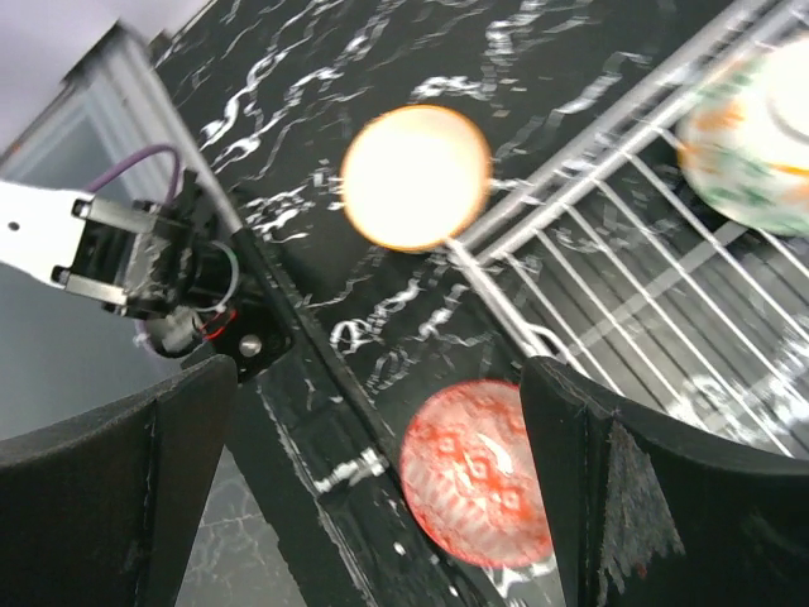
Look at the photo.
Question: Tell me how much farther the gripper must advance to line up with the red patterned bowl located at (470, 481). Tell me briefly.
Answer: About 0.052m, forward only.

Question: Along the approach direction, how far is the cream-tan bowl located at (417, 167) past the fingertips? Answer in a sentence.
Answer: I'd say 0.241m.

Question: Measure the sideways offset of the red patterned bowl located at (470, 481) from the jaws. Tell me briefly.
Answer: 0.057m right.

Question: Find: distance between gripper tips and the dish rack located at (611, 275). Tell me briefly.
Answer: 0.274m from the fingertips.

